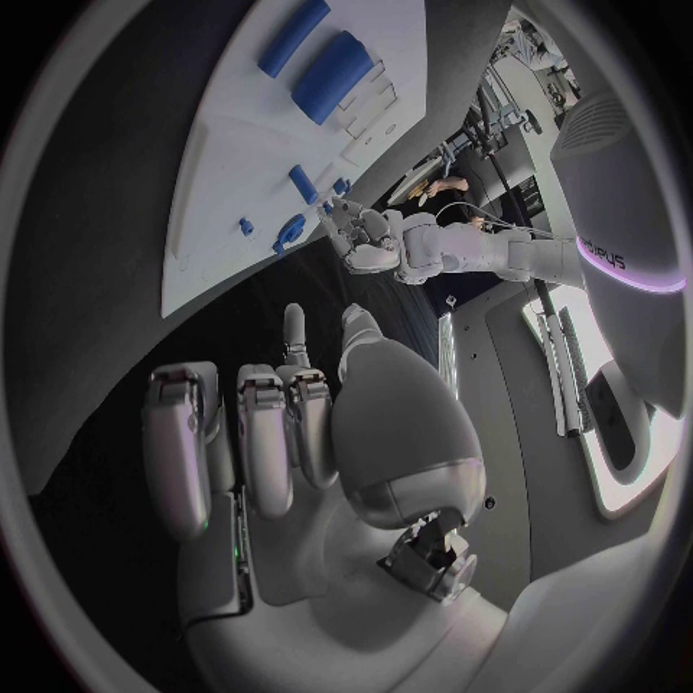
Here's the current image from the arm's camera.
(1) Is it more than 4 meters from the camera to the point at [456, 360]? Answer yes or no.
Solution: No.
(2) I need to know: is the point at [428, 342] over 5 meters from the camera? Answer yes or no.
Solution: No.
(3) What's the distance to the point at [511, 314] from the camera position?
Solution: 1.74 meters.
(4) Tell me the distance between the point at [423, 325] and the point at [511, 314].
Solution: 1.11 meters.
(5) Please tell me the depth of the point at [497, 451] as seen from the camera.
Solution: 1.10 meters.
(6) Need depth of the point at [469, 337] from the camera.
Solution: 2.10 meters.
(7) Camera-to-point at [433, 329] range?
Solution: 2.43 meters.
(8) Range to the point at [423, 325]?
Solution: 2.17 meters.
